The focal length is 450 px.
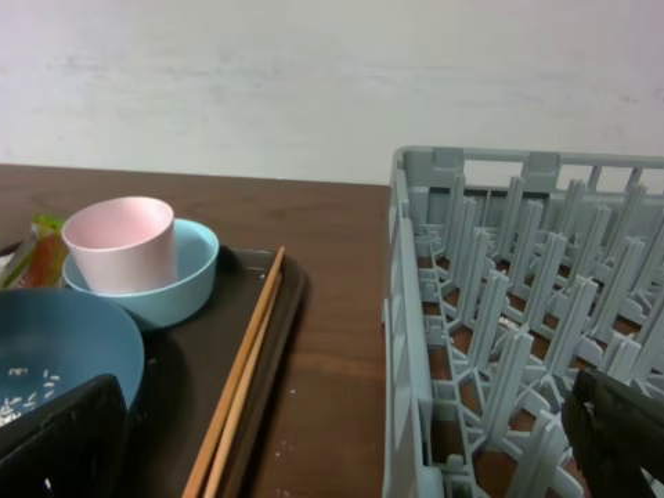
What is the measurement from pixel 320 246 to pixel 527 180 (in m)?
0.22

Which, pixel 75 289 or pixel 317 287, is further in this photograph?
pixel 317 287

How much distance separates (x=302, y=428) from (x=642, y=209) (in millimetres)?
393

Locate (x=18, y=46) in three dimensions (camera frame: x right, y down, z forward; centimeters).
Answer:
(-41.0, -26.5, 58.6)

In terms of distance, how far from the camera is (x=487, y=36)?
51.3 cm

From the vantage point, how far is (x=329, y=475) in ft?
0.85

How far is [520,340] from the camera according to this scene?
0.721 feet

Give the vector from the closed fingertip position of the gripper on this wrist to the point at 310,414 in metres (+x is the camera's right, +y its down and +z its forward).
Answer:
(-0.015, 0.074, 0.200)

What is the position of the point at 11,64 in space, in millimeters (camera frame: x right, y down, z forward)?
(-428, -247, 599)

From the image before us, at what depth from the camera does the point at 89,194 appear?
0.58 metres

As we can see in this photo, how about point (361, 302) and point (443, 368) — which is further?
point (361, 302)

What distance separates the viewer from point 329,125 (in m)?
0.59

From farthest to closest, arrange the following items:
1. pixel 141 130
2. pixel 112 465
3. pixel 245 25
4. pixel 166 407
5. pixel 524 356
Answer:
pixel 141 130 > pixel 245 25 > pixel 166 407 > pixel 524 356 > pixel 112 465

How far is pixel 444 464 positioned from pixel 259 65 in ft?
1.62

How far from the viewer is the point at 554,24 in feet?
1.63

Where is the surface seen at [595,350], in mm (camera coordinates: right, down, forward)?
(187, 72, 315)

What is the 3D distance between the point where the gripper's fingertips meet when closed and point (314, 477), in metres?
0.19

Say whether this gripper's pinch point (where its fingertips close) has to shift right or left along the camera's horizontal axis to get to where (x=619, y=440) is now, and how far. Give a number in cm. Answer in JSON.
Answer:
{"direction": "right", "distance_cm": 5.0}

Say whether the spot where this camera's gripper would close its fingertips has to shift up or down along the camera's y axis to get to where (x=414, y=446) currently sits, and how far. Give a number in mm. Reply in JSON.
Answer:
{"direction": "down", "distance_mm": 38}

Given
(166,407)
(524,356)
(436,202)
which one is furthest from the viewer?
(436,202)

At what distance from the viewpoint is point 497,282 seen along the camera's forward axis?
0.882 ft

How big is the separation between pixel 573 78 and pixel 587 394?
547 mm

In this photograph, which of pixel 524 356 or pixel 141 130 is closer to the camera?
pixel 524 356

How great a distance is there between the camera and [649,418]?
0.07 meters

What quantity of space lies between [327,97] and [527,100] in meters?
0.25

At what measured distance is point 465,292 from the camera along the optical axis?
34.9cm

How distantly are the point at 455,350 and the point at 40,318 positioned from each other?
0.975 feet
